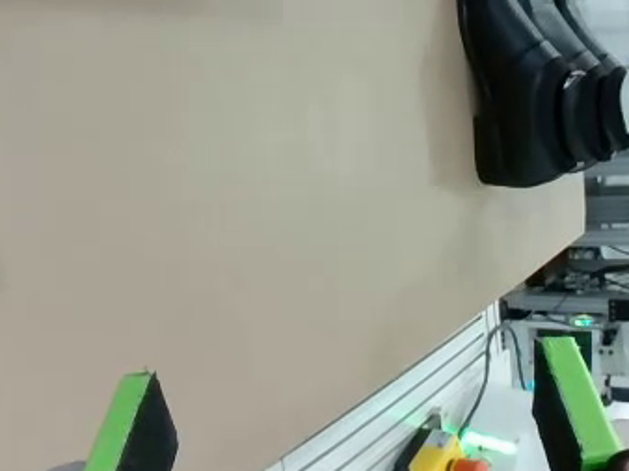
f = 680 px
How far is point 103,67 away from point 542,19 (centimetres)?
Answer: 58.0 cm.
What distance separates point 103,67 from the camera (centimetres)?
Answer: 33.4 cm.
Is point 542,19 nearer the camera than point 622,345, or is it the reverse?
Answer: Point 542,19.
